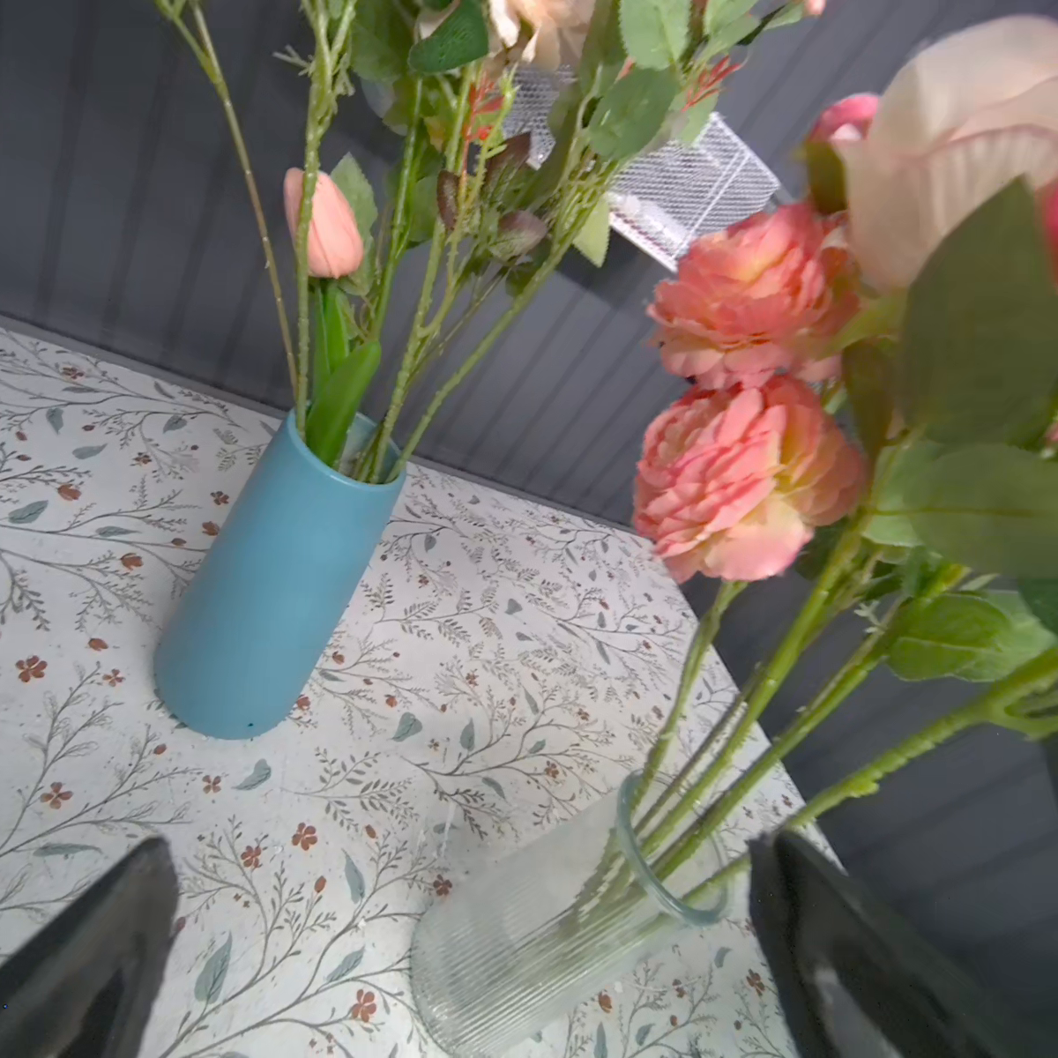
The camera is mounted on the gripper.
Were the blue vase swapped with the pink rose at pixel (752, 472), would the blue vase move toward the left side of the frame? no
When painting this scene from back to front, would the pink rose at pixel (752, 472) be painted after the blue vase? yes
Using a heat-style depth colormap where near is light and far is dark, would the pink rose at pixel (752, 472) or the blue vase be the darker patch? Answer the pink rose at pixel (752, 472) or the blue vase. the blue vase
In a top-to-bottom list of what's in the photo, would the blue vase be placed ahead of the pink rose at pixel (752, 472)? no
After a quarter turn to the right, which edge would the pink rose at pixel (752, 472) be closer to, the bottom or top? bottom
